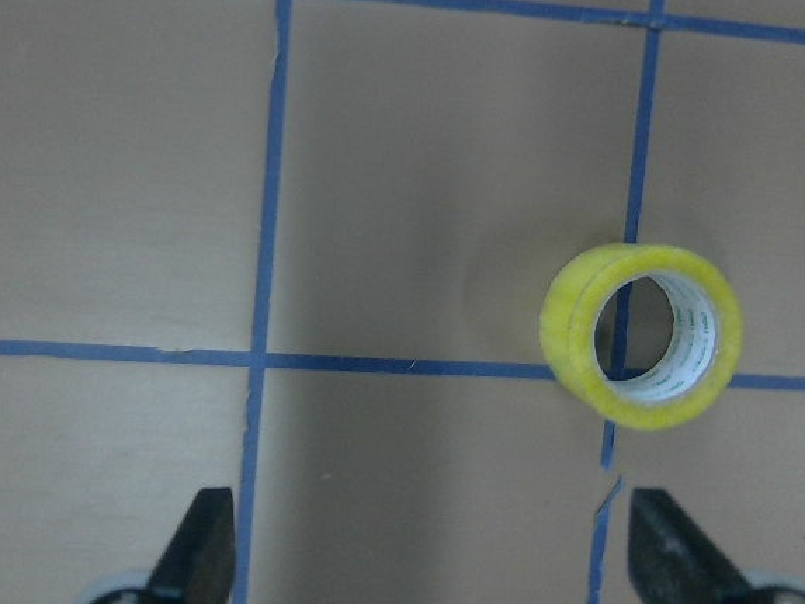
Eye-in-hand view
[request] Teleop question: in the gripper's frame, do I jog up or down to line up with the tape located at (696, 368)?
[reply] down
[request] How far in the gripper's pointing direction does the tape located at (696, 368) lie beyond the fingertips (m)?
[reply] 0.239 metres
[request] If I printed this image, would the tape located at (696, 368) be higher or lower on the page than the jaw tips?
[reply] higher
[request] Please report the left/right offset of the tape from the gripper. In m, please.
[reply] right: 0.185 metres
